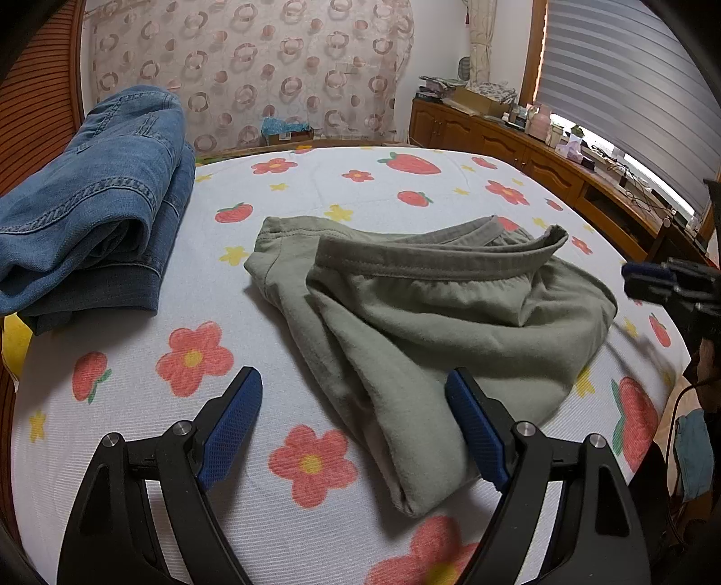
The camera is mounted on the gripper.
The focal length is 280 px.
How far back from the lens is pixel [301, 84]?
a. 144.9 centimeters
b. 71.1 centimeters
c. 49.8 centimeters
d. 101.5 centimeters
a.
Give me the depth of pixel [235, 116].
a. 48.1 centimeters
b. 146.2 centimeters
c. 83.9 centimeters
b.
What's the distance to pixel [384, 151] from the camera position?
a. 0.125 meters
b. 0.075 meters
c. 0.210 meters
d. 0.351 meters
d.
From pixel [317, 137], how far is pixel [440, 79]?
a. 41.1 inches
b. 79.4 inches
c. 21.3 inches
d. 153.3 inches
a.
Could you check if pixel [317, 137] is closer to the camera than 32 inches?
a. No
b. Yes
a.
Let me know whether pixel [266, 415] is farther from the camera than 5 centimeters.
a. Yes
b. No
a.
